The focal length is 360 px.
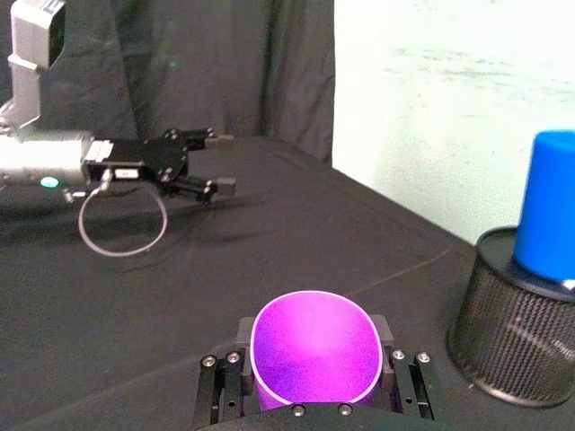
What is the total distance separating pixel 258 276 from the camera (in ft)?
1.253

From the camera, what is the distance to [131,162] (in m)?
0.359

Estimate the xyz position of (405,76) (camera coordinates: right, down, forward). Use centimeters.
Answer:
(28.3, -33.3, 84.0)

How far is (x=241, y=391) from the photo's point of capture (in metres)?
0.131

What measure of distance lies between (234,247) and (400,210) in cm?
25.2

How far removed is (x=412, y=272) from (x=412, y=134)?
0.563 m

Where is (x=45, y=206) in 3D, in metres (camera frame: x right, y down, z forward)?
(-0.367, -0.015, 0.532)

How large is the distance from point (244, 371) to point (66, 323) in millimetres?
260

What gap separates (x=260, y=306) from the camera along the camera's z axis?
33.9cm

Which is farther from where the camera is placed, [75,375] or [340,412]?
[75,375]

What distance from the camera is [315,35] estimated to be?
33.34 inches

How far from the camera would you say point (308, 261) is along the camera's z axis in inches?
16.00

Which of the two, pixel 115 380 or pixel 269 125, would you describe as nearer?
pixel 115 380

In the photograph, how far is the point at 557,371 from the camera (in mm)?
231

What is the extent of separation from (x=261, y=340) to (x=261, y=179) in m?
0.491

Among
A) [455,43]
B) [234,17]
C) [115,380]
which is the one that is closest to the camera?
[115,380]

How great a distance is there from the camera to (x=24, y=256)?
413mm

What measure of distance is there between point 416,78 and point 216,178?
52.4cm

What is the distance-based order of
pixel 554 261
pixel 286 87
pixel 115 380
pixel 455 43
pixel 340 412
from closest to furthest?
pixel 340 412, pixel 554 261, pixel 115 380, pixel 455 43, pixel 286 87

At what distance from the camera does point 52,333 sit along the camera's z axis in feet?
1.008

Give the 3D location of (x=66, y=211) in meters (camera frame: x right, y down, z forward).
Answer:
(-0.324, -0.007, 0.517)

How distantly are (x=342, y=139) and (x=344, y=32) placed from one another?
310mm

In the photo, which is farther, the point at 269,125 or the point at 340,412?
the point at 269,125
